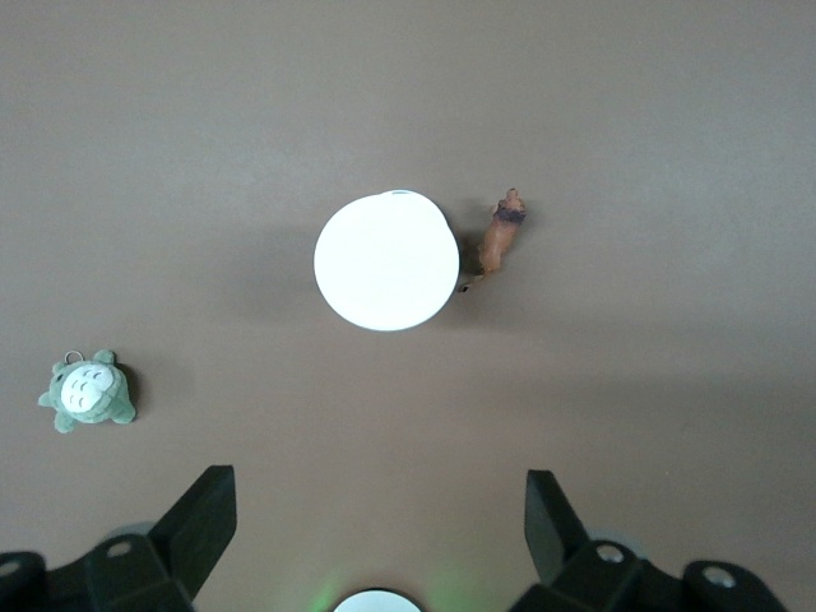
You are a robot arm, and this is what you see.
| the grey-green plush camera range | 59.6 centimetres |
| breadth of the white round-topped stand | 11.5 centimetres |
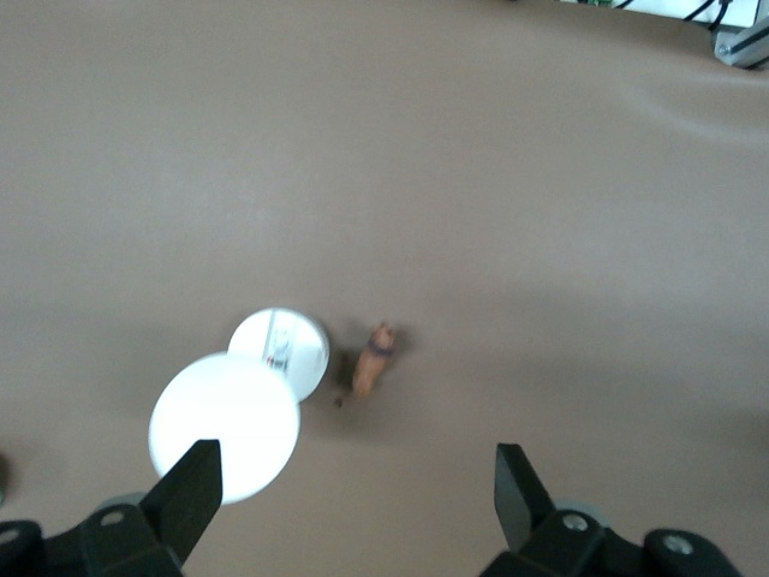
| the lion statue camera range | 52.8 centimetres |
| breadth of the lion statue | 3.3 centimetres |
